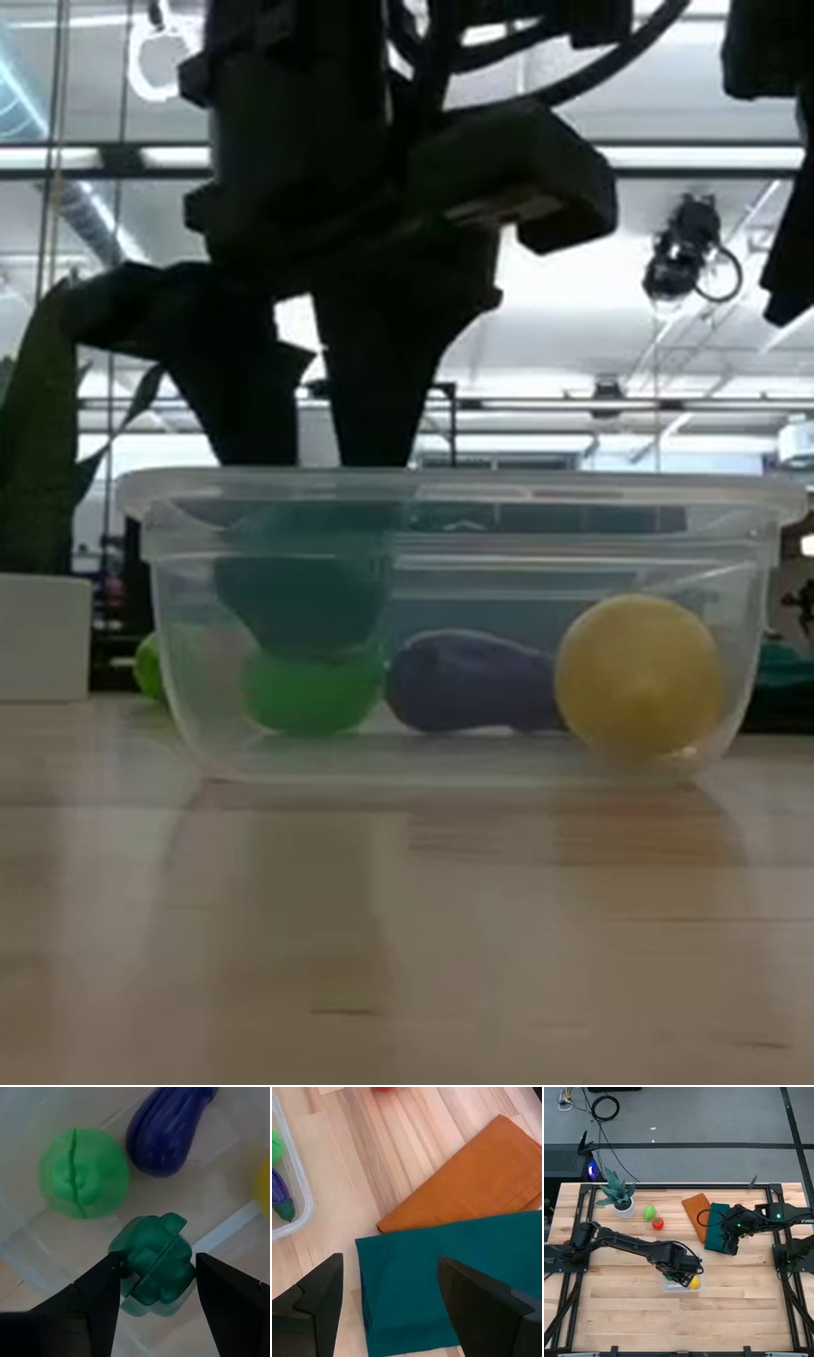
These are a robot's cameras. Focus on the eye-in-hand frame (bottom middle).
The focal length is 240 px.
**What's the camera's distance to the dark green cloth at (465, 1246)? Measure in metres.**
0.296 metres

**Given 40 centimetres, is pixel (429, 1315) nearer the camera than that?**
yes

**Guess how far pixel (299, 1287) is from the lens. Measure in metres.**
0.068 metres

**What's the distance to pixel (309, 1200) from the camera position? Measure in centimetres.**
22.6 centimetres

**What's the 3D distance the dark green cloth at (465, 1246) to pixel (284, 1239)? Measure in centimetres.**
21.5 centimetres

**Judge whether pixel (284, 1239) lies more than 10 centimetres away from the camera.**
yes

